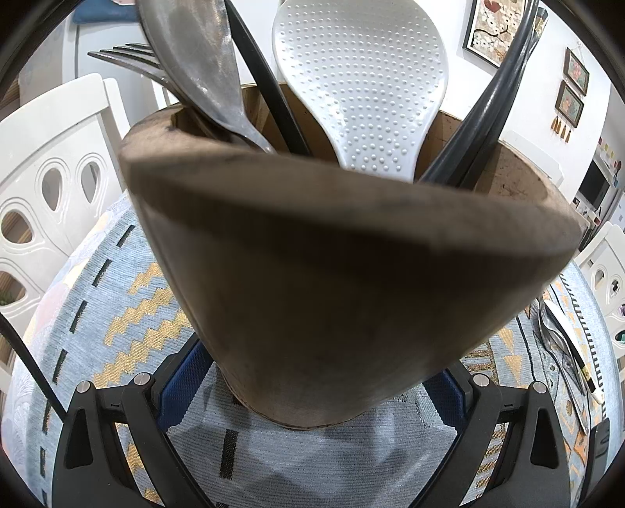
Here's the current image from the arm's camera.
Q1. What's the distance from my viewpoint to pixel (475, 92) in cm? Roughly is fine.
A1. 64 centimeters

